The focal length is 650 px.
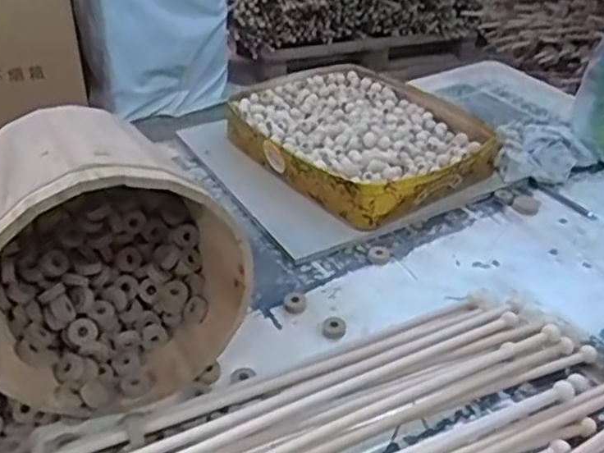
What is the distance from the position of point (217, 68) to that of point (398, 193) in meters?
1.815

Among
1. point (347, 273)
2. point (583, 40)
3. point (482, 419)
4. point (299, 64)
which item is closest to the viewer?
point (482, 419)

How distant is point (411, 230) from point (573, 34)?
3.310 feet

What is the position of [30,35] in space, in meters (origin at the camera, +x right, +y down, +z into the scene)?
(-0.809, -0.570, 2.002)

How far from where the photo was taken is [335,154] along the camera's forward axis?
91.0 cm

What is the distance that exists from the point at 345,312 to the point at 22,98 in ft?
5.587

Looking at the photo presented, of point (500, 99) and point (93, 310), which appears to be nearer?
point (93, 310)

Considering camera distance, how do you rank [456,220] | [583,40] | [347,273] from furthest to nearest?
[583,40], [456,220], [347,273]

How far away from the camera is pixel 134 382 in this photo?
611 millimetres

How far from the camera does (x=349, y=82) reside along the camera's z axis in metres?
1.098

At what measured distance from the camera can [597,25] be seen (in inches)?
58.95

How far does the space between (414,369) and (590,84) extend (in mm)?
586

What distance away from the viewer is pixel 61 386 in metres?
0.586

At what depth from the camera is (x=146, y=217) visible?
679mm

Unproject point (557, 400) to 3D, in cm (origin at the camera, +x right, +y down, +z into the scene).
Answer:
(23.3, 15.9, 58.5)

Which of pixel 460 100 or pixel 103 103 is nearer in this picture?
pixel 460 100

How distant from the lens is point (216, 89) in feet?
8.236

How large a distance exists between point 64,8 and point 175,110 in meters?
0.497

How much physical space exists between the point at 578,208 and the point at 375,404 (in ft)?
1.502

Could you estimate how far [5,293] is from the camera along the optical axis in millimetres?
615

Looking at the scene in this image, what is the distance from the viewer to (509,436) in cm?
57.5

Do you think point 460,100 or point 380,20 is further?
point 380,20

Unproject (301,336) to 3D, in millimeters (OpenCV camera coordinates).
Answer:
(0, 115, 683)
